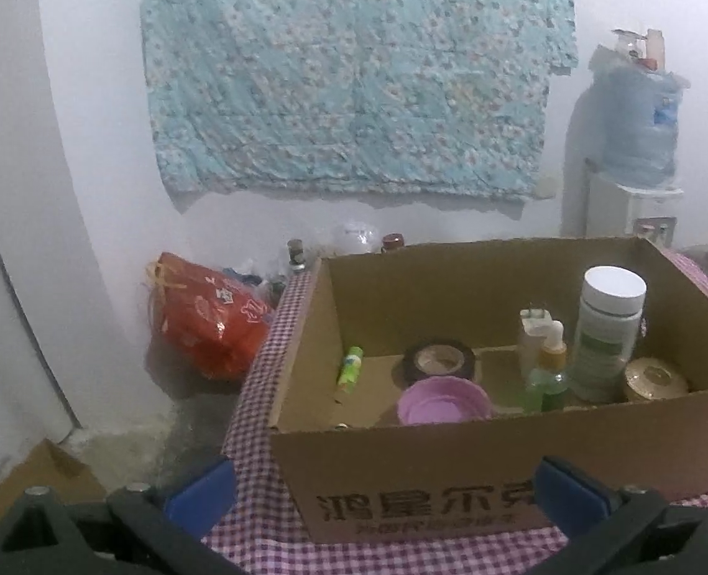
<question>Of the round gold tin at <654, 380> and pixel <306, 109>, which lies nearer to the camera?</question>
<answer>round gold tin at <654, 380></answer>
<question>Of the pink lid at <442, 408> and the small green dropper bottle at <548, 378>, which lies nearer to the camera?</question>
<answer>small green dropper bottle</answer>
<question>Of the tall white-capped bottle at <607, 332> and the bench at <418, 556>, which lies nearer to the camera?</question>
<answer>bench</answer>
<question>Of the black tape roll at <439, 360> and pixel <197, 236>, which lies nearer to the camera?</question>
<answer>black tape roll at <439, 360></answer>
